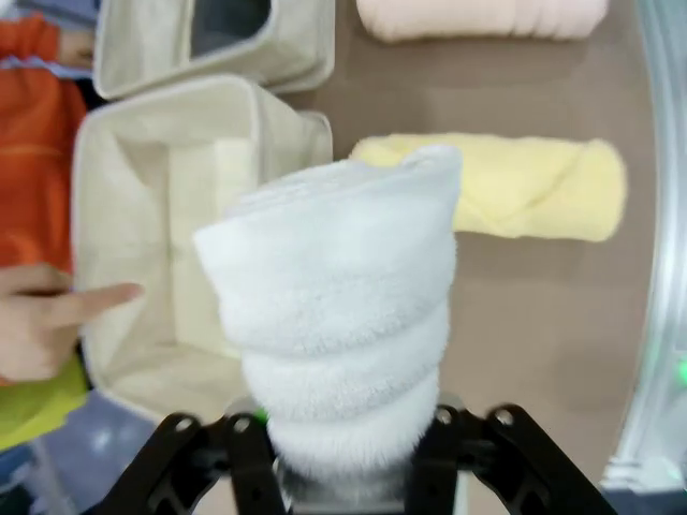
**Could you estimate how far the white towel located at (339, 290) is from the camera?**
Around 89mm.

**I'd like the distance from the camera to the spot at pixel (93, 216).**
Around 337mm.

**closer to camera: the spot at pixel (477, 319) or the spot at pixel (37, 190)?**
The spot at pixel (477, 319).

